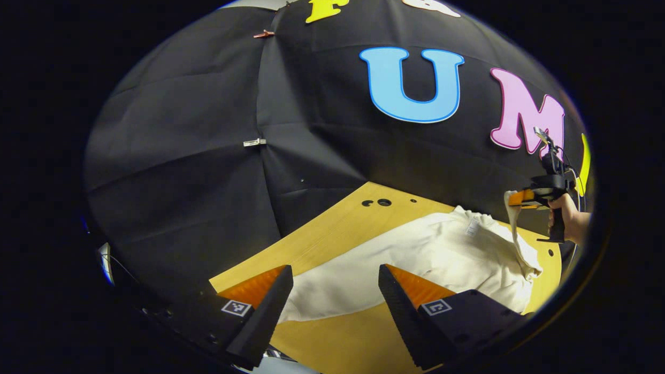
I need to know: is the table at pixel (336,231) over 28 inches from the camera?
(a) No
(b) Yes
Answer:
a
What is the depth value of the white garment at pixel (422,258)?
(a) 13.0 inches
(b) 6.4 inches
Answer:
a
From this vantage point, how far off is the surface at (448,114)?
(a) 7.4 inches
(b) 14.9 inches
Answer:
b
